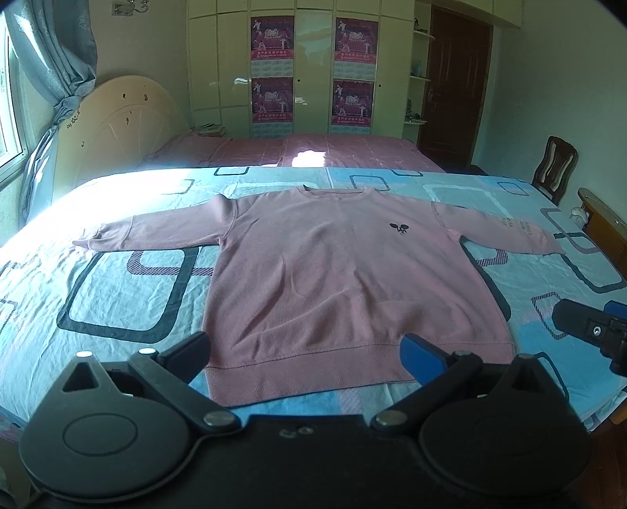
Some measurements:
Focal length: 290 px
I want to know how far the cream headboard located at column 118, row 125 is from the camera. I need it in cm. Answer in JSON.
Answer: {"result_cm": 126.7}
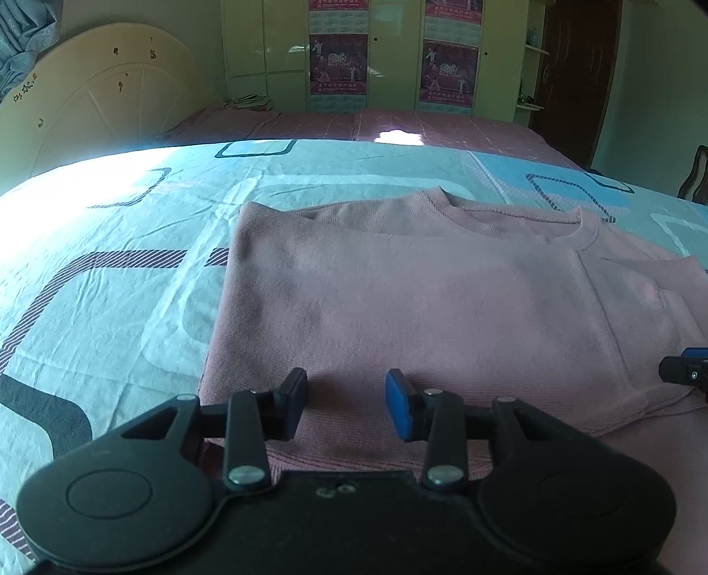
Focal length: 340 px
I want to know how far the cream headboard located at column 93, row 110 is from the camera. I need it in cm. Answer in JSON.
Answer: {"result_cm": 81.7}
